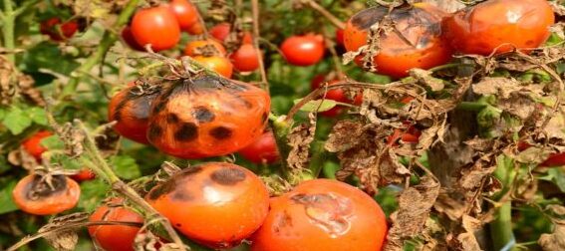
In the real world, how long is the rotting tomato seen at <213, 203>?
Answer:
Approx. 6.8 centimetres
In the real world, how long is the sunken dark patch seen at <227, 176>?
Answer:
Approx. 1.9 centimetres
